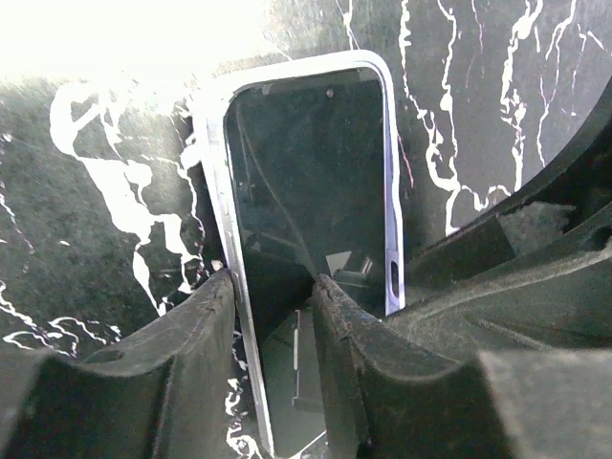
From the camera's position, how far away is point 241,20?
13.0 centimetres

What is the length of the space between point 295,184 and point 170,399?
9.7 cm

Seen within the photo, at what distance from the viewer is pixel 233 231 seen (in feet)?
0.469

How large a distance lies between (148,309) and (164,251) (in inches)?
0.85

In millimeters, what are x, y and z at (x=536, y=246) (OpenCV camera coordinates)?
(90, 7, 168)

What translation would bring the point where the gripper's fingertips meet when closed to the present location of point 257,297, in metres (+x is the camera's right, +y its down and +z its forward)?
(-0.006, 0.007, 0.008)

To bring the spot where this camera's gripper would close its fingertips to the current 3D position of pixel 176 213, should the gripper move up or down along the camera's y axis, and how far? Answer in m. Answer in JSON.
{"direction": "up", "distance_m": 0.025}

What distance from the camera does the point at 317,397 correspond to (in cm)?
18.8

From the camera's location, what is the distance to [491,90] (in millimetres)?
200

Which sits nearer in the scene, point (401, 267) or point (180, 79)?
point (180, 79)

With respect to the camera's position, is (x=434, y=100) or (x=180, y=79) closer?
(x=180, y=79)

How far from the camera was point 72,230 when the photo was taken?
122mm

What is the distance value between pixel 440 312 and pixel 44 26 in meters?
0.150

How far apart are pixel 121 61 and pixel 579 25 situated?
0.745 feet

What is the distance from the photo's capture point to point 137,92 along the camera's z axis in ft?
0.398

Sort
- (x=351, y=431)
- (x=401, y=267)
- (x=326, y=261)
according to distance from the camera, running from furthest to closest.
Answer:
(x=401, y=267) → (x=326, y=261) → (x=351, y=431)

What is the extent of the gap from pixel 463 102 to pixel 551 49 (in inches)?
2.53

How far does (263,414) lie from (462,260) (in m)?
0.107

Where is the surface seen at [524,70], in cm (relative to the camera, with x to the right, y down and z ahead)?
(10.6, -7.8, 20.8)

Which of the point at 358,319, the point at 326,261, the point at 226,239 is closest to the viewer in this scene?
the point at 358,319

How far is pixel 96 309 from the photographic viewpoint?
13.2cm

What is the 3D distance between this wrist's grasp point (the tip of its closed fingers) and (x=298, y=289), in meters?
0.019

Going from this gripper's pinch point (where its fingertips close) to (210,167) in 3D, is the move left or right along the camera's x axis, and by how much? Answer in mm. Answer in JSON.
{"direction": "left", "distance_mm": 19}

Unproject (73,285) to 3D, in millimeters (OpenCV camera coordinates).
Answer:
(-74, 18, 126)

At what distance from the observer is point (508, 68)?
20.2 cm

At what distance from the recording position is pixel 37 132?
111mm

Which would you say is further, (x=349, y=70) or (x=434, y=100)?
(x=434, y=100)
